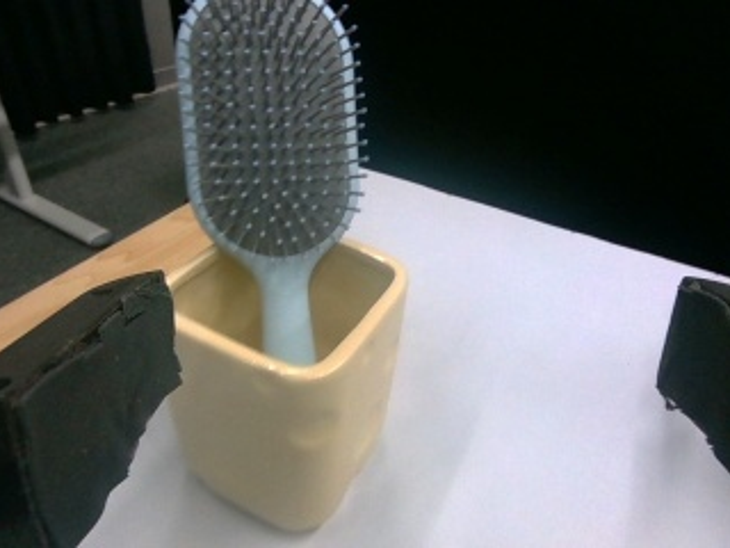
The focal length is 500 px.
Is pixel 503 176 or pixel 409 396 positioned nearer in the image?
pixel 409 396

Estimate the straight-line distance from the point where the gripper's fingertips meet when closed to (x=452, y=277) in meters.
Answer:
0.29

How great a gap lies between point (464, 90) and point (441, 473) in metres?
0.48

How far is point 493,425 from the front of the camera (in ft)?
0.94

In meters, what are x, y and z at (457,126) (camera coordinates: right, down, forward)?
(0.118, -0.188, 0.630)

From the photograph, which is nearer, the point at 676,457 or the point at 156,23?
the point at 676,457

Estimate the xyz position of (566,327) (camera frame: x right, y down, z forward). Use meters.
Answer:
(0.148, 0.039, 0.360)

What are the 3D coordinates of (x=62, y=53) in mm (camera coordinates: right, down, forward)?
(-1181, -861, 1932)

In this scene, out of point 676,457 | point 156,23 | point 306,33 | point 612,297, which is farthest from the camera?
point 156,23

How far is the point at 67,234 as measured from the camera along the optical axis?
1442 millimetres

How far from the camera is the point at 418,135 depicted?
0.66 m

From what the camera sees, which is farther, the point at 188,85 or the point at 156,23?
the point at 156,23

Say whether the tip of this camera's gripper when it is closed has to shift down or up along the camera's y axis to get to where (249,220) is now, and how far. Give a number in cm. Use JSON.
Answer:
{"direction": "up", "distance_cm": 2.9}

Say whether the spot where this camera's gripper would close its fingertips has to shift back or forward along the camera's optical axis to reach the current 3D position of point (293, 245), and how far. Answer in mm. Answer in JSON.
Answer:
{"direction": "forward", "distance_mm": 96}

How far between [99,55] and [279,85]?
2.33 metres

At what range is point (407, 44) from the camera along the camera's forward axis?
2.001 ft

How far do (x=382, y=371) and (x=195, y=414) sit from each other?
0.256 ft

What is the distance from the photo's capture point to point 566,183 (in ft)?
1.97

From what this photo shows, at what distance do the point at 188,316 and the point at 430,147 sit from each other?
1.693 feet

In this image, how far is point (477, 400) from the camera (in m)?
0.30

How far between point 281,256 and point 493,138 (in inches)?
18.82

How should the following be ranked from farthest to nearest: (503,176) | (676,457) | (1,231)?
1. (1,231)
2. (503,176)
3. (676,457)

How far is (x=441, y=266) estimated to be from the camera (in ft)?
1.34

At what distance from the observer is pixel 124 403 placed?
7.5 cm

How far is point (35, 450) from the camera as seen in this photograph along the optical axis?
58mm

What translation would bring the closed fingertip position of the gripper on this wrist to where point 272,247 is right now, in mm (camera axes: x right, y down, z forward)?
(-49, -19, 94)

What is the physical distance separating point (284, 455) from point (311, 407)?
0.03 meters
